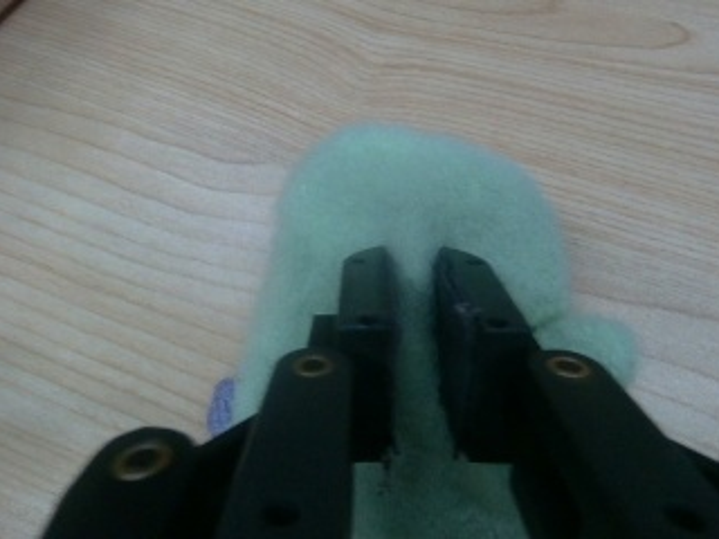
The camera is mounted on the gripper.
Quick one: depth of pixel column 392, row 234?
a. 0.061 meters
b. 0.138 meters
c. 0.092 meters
c.
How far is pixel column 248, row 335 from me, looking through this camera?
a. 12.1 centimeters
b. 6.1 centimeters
a.
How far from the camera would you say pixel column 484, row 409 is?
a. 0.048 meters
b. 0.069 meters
b.
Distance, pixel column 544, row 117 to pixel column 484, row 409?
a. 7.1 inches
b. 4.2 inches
b.
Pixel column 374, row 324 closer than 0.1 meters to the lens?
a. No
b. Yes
b.
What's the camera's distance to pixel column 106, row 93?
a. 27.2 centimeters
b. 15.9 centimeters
b.
